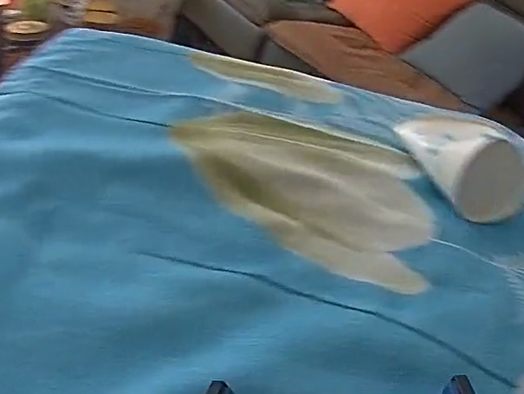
Q: If we moved the white paper cup instead of the camera, which way sideways would it need to go to be horizontally centred in the photo?
(A) right
(B) left
A: (B)
Q: Looking at this image, is the white paper cup narrow enough for a gripper whose fingers open to 3 inches?
(A) No
(B) Yes
A: (B)
